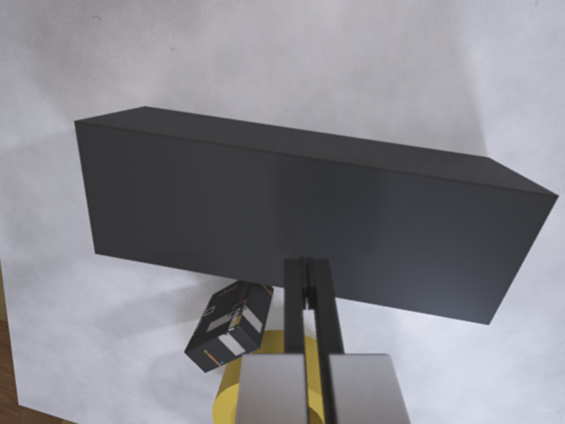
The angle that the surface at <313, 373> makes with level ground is 90 deg.
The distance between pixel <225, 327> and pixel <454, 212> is 15 centimeters.
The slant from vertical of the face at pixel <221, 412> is 90 deg.
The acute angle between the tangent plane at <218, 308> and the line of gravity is 0 deg.
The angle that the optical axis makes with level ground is 64 deg.
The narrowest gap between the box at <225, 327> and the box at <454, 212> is 4 centimeters.
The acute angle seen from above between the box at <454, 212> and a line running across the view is 7 deg.
